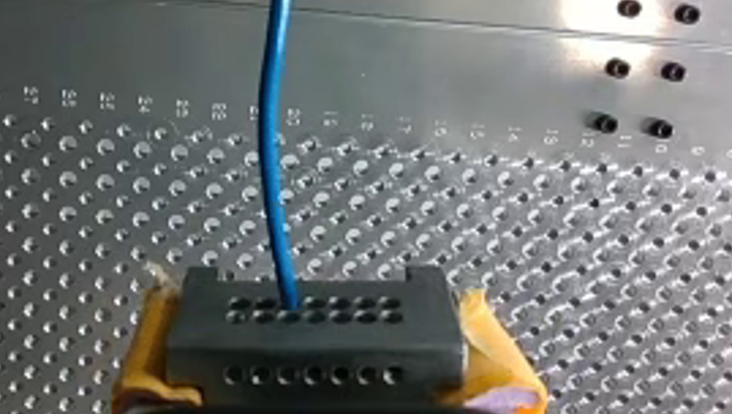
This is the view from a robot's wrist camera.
Estimate the camera's range to pixel 570,336.
~0.494 m.

closest to cam between pixel 406,80 and pixel 659,374?
Pixel 406,80.

What depth would a depth sensor at the camera report for pixel 58,374?
~0.473 m.

Compute the depth of pixel 319,107 in camera coordinates.
~0.437 m.

